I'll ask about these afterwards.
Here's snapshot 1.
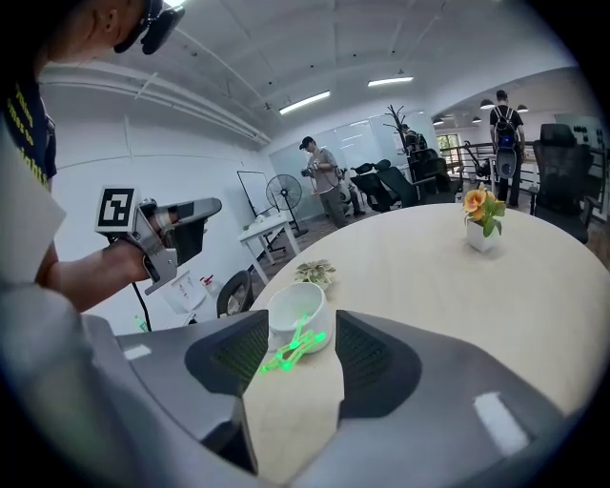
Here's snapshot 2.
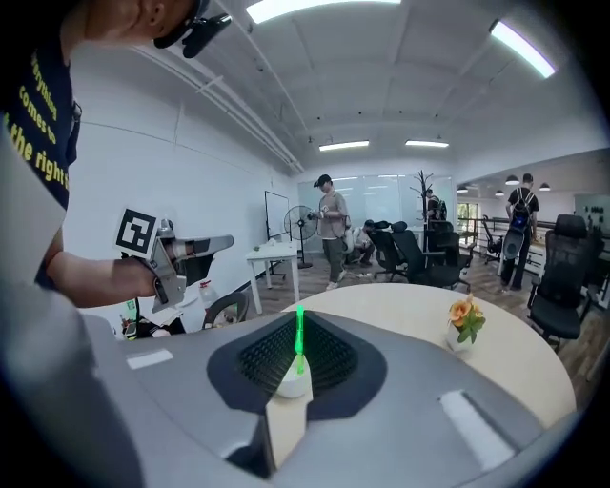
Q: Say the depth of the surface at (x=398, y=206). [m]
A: 4.01 meters.
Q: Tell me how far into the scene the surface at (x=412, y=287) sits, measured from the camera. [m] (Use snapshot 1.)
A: 0.25 meters.
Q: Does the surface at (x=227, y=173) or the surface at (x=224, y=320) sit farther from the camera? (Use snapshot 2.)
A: The surface at (x=227, y=173).
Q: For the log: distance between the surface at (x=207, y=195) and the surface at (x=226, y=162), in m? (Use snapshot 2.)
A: 0.76 meters.
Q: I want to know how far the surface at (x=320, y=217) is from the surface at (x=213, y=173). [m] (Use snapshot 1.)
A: 3.02 meters.
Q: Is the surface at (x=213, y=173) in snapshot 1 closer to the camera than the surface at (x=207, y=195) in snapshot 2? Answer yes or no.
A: No.
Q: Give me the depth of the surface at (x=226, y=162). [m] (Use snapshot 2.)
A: 2.04 meters.
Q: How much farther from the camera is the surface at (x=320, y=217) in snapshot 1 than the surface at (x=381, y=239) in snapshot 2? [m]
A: 2.30 meters.
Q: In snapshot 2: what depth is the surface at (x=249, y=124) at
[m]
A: 1.83 meters.
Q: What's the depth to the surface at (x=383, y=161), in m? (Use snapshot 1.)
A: 1.63 meters.
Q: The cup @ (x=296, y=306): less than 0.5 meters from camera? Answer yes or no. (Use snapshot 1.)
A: Yes.
